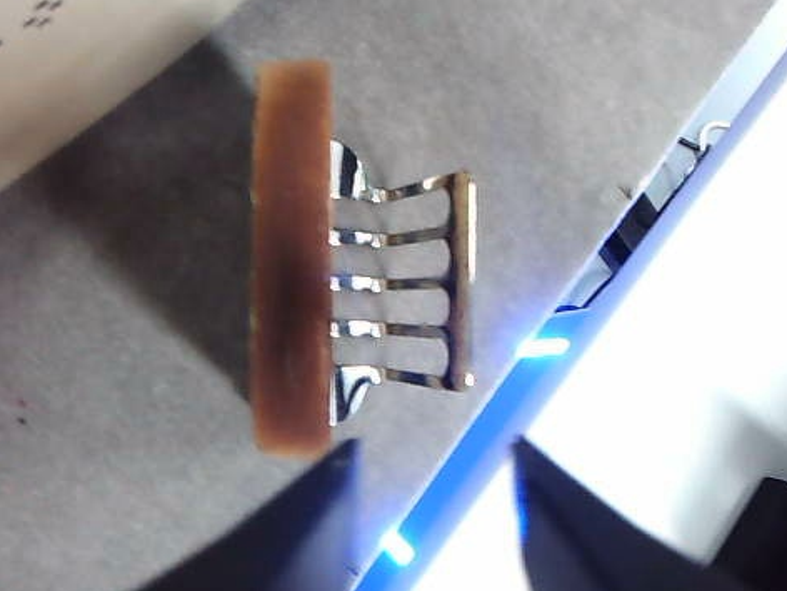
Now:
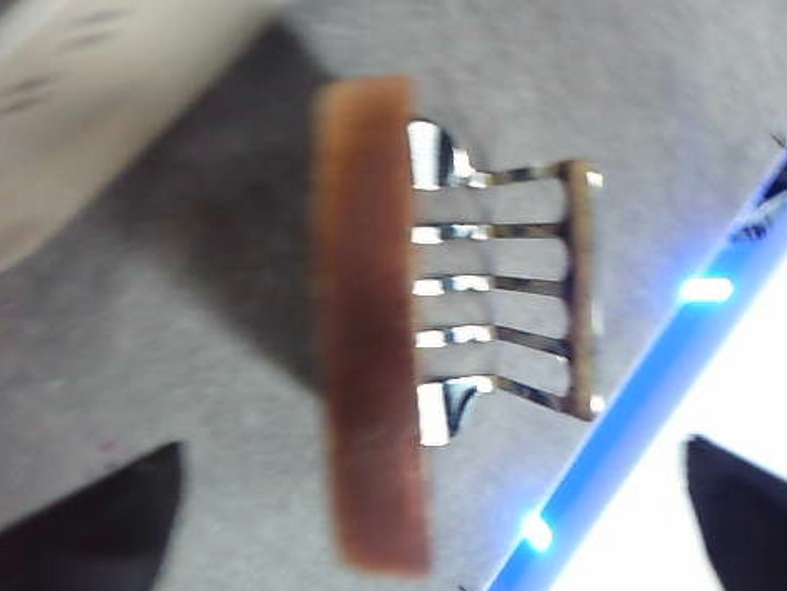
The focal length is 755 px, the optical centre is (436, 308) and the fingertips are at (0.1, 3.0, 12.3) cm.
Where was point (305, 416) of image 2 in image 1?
[211, 390]
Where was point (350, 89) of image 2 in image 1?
[285, 61]
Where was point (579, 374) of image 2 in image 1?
[457, 355]
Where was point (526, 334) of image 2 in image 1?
[412, 327]
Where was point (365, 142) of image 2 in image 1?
[298, 103]
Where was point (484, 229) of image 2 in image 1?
[380, 238]
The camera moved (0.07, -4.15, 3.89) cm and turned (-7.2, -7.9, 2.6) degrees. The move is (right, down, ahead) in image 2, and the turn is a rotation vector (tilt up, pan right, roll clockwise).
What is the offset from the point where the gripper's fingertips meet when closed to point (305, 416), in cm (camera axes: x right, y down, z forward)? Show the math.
Same point in image 1: (211, 390)
Lens distortion: small
Corrected for the turn = (211, 390) rotated by (7.2, 7.9, -2.6) degrees = (323, 301)
Disparity in y = 301 − 416 = -115 px
Pixels from centre = 301 − 308 = -7 px
Depth = (focal length × move down − pixels from centre × move ahead) ÷ disparity = (755 × (-4.15) − (-7) × 3.89) ÷ (-115) = (-3133.25 − (-27.23)) ÷ (-115) = -3106.02 ÷ (-115) = 27.0 cm
Right of the camera = (x − centre x) × depth ÷ focal length = (305 − 436) × 27.0 ÷ 755 = -4.7 cm
Down from the camera = (y − centre y) × depth ÷ focal length = (416 − 308) × 27.0 ÷ 755 = 3.9 cm
From the fingertips = (right, down, depth) − fingertips = (-4.7, 3.9, 27.0) − (0.1, 3.0, 12.3) = (-4.8, 0.9, 14.7) cm
Between the fingers? no
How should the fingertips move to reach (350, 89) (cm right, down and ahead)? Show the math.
Same point in image 1: (285, 61)
Lens distortion: small
Corrected for the turn = (285, 61) rotated by (7.2, 7.9, -2.6) degrees = (373, -38)
Disparity in y = -38 − 89 = -127 px
Pixels from centre = -38 − 308 = -346 px
Depth = (focal length × move down − pixels from centre × move ahead) ÷ disparity = (755 × (-4.15) − (-346) × 3.89) ÷ (-127) = (-3133.25 − (-1345.94)) ÷ (-127) = -1787.31 ÷ (-127) = 14.1 cm
Right of the camera = (x − centre x) × depth ÷ focal length = (350 − 436) × 14.1 ÷ 755 = -1.6 cm
Down from the camera = (y − centre y) × depth ÷ focal length = (89 − 308) × 14.1 ÷ 755 = -4.1 cm
From the fingertips = (right, down, depth) − fingertips = (-1.6, -4.1, 14.1) − (0.1, 3.0, 12.3) = (-1.7, -7.1, 1.8) cm
Between the fingers? no
